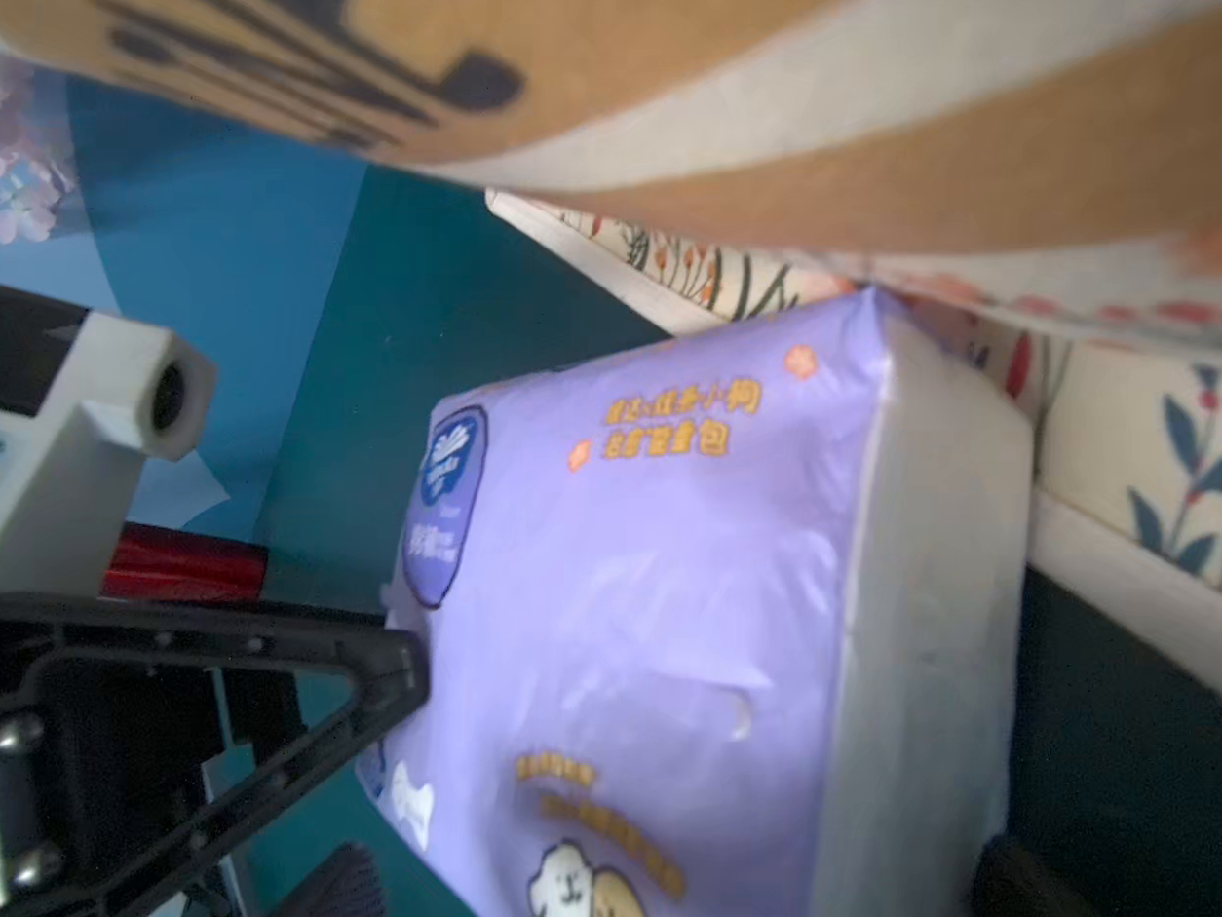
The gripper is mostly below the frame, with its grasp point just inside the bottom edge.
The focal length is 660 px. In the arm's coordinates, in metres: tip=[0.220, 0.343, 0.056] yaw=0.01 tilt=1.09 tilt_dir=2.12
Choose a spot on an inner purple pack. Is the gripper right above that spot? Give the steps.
Inner purple pack: pixel (634, 581)
Where the gripper would land: (688, 908)
Error right in the picture ≈ 0.002 m
Error up in the picture ≈ 0.042 m
Picture right, in the arm's axes = (cos(yaw), sin(yaw)) = (cos(0.01), sin(0.01)) = (1.000, 0.010)
Picture up, in the arm's axes = (-sin(yaw), cos(yaw)) = (-0.010, 1.000)
Move = error right * picture right + error up * picture up = 0.002 * (1.000, 0.010) + 0.042 * (-0.010, 1.000) = (0.002, 0.042) m
New position = tip + move = (0.220, 0.343) + (0.002, 0.042) = (0.222, 0.385) m
Length of the move = sqrt(0.002^2 + 0.042^2) = 0.042 m
Lined up (within 0.02 m)? 0.042 >= 0.02, so no
